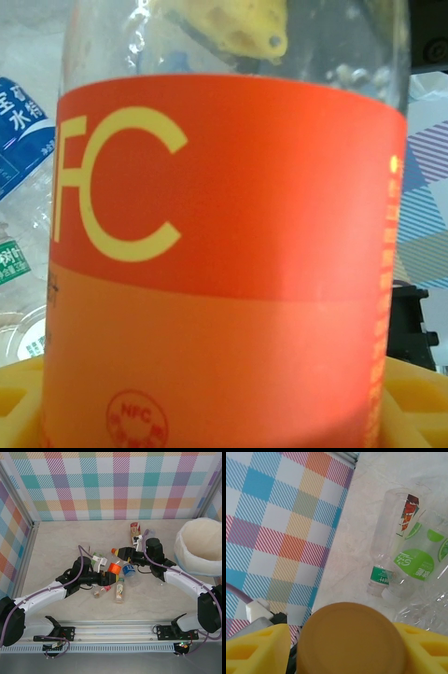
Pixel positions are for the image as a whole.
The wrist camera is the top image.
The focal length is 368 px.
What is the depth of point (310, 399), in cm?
4.6
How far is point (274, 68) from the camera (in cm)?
4.5
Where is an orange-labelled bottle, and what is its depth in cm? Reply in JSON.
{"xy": [227, 243], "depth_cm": 4.4}
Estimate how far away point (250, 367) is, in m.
0.044
